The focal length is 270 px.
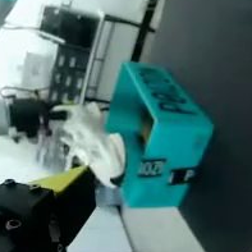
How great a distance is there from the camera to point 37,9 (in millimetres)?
2852

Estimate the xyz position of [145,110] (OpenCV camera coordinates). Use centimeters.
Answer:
(7.4, -5.9, 103.6)

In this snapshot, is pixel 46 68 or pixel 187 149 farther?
pixel 46 68

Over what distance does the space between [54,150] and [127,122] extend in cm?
279.7

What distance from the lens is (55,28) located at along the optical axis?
2.700 m

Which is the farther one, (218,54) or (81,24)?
(81,24)

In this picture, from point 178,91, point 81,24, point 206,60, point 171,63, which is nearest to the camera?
point 206,60

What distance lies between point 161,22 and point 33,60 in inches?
88.54

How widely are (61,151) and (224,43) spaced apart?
323.6 centimetres

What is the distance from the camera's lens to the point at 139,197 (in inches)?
27.68

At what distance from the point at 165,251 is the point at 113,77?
221.7 centimetres

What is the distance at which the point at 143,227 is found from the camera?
2893mm

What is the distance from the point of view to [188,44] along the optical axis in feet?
2.623

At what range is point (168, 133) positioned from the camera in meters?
0.606

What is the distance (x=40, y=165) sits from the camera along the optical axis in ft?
12.639

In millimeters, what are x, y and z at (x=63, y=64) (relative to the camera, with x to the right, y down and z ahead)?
(-715, -648, 2913)

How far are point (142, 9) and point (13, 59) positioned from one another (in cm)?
174.6

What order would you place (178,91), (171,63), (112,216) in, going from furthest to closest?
(112,216), (171,63), (178,91)

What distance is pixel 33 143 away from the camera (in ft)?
12.284

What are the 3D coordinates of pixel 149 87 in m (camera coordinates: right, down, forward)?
(0.064, -0.106, 0.744)

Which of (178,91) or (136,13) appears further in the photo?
(136,13)

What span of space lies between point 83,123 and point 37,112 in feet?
0.428

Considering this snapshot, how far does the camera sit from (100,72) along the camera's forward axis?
3425 millimetres
